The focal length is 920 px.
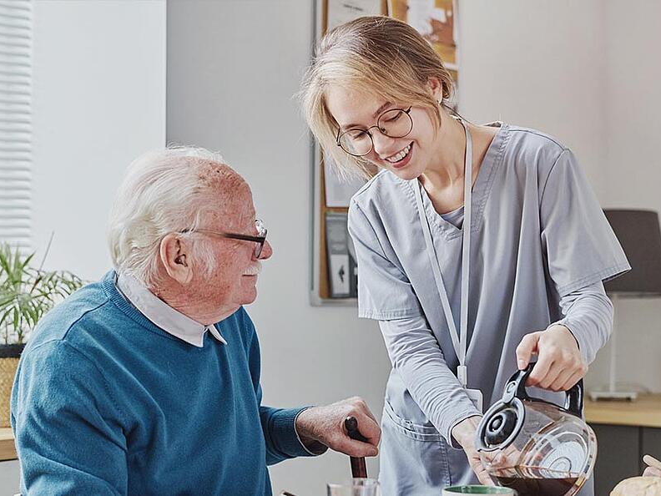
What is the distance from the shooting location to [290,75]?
291 cm

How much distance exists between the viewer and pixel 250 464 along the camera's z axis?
1548 millimetres

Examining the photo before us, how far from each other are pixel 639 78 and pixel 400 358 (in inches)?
96.4

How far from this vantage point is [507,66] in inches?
140

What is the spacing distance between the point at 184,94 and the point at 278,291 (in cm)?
68

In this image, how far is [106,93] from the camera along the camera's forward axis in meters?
2.59

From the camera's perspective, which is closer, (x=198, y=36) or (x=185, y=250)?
(x=185, y=250)

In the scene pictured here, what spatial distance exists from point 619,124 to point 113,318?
9.31 ft

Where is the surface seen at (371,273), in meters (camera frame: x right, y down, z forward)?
(0.08, 0.05, 1.80)

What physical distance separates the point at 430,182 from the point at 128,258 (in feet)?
2.08

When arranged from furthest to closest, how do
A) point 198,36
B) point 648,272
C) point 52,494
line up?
1. point 648,272
2. point 198,36
3. point 52,494

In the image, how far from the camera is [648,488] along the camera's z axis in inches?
46.3

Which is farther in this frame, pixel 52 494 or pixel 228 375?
pixel 228 375

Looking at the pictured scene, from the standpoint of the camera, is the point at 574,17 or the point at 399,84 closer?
the point at 399,84

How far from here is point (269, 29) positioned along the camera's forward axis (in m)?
2.86

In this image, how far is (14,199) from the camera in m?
2.63

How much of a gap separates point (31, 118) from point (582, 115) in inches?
85.8

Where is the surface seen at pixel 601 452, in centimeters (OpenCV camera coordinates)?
(93, 70, 318)

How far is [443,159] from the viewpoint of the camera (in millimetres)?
1711

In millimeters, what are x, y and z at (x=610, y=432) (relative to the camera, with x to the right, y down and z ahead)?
(954, 630, 3150)

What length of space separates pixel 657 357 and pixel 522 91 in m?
1.17

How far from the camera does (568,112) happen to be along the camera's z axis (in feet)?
12.1

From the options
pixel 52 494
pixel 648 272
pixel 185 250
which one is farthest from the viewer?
pixel 648 272
